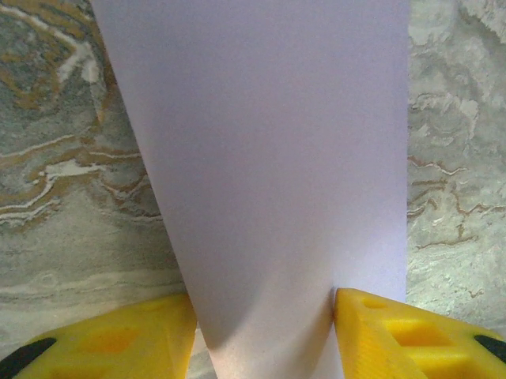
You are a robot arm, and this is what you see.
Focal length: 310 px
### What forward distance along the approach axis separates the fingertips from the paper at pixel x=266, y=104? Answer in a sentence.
The forward distance from the fingertips along the tool axis to the paper at pixel x=266, y=104 is 1.7 cm.

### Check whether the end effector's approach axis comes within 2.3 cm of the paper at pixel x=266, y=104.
no

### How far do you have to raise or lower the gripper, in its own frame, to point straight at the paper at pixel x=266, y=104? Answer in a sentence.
The gripper's vertical error to the paper at pixel x=266, y=104, expressed in its own frame, is 5.6 cm up.

